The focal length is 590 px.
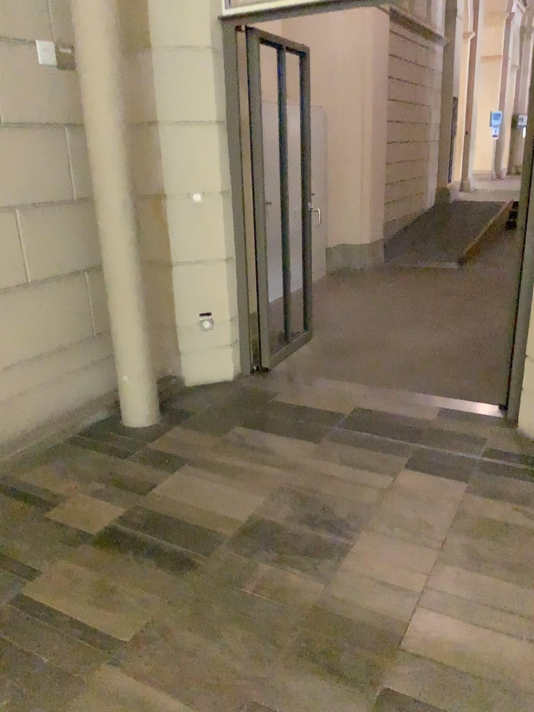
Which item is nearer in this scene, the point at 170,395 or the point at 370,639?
the point at 370,639

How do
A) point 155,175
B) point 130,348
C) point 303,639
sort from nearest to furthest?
point 303,639 < point 130,348 < point 155,175

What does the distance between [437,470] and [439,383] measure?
1069mm

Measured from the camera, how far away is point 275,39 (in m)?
3.77

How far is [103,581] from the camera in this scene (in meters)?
2.14

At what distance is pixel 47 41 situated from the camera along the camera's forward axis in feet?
9.97

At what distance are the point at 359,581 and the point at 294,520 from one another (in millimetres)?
436

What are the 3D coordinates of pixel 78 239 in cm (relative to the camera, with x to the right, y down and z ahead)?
(-109, -66, 340)

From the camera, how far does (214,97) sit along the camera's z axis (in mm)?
3410

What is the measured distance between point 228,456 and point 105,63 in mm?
1984

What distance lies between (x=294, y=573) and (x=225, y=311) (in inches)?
82.1

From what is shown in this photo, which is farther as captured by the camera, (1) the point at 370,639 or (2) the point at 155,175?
(2) the point at 155,175

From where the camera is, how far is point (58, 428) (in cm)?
335

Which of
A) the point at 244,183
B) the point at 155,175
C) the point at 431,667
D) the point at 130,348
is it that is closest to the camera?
the point at 431,667

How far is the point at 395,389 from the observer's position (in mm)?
3711

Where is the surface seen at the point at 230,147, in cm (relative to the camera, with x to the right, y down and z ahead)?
(-23, -125, 359)

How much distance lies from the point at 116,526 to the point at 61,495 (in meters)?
0.39

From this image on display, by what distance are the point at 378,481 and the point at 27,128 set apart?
8.09 ft

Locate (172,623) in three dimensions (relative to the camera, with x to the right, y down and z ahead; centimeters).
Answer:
(-31, 88, 194)

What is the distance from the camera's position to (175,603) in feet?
6.63

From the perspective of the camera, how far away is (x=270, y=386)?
12.7ft

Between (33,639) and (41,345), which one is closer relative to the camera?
(33,639)

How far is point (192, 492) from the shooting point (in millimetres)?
2682
